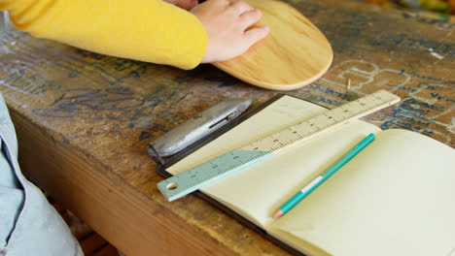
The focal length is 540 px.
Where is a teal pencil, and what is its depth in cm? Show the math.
Position in the image: (323, 176)
Endpoints: (273, 217), (373, 134)
Size in pixels = √((373 - 273)² + (217 - 134)²) = 130 px
Real size ≈ 14.8 cm
Depth = focal length · real size / size in pixels = 540 · 14.8 / 130 = 61.5 cm
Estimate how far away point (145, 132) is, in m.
0.754
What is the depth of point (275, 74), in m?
0.839
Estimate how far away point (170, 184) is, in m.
0.631
